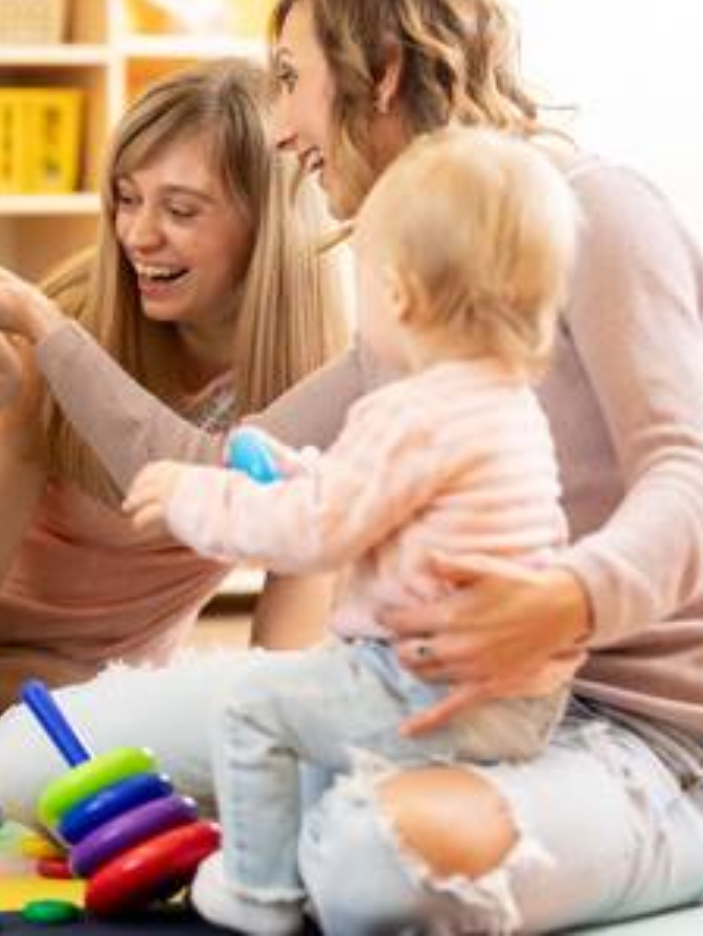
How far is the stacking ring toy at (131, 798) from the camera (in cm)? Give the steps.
Edges: (20, 693), (189, 882)
Physical size: about 17.2 cm
Size in the image = sqrt((189 - 20)^2 + (882 - 693)^2) = 254 px
Focal length: about 2680 px
Distance = focal length * physical size / size in the image = 2680 * 17.2 / 254 = 181.5 cm
